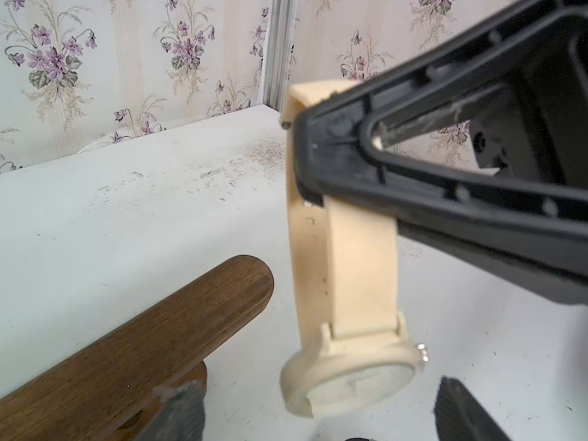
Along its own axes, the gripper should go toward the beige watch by 7 millimetres right and 22 millimetres up.
